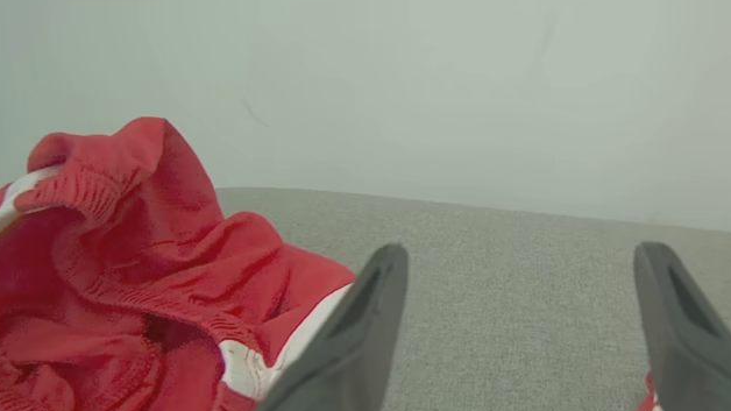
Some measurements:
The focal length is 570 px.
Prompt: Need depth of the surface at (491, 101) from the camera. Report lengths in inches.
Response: 24.0in from the camera.

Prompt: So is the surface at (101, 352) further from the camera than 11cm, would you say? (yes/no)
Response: Yes.

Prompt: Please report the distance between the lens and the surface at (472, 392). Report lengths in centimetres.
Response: That's 27.4cm.

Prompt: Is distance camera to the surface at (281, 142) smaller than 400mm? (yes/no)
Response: No.

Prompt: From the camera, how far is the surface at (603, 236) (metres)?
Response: 0.414m, roughly.

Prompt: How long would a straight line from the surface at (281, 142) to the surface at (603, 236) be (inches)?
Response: Looks like 16.0in.

